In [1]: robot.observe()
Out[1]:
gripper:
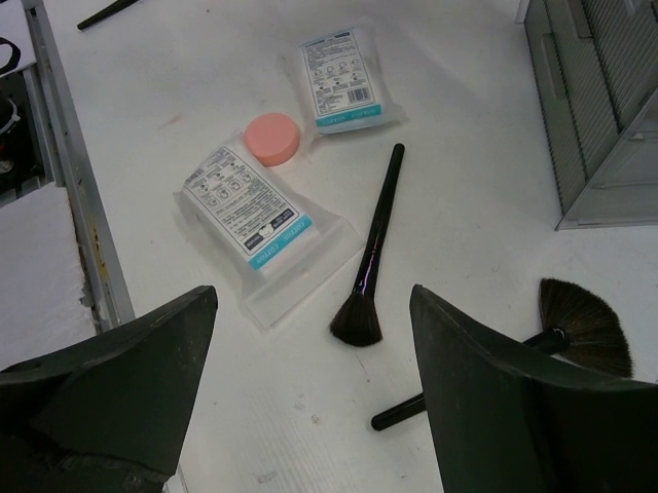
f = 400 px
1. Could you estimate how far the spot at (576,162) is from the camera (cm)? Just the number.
29.5
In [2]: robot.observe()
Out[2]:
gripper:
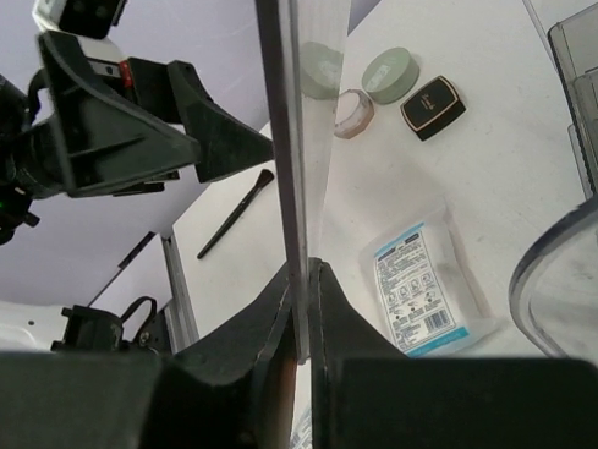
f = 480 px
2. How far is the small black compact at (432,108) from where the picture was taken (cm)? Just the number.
54.5
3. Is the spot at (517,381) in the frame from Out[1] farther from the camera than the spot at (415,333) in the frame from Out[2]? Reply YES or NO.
NO
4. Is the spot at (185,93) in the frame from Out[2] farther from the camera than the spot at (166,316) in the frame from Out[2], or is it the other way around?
spot at (166,316) in the frame from Out[2]
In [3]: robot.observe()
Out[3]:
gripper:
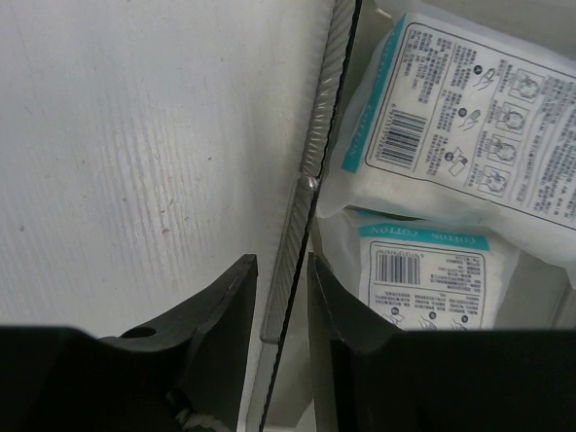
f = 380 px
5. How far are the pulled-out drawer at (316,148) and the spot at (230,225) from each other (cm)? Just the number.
5.6
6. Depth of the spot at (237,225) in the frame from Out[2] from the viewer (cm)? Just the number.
73.8
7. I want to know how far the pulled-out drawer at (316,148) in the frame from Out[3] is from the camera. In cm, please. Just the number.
17.8
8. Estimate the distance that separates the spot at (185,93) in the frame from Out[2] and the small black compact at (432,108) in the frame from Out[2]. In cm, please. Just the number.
29.4
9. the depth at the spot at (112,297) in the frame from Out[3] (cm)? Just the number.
19.1
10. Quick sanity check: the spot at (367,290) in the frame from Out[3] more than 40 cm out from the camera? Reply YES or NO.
NO
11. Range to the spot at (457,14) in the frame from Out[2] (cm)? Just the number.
62.9
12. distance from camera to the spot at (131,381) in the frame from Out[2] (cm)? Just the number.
3.3
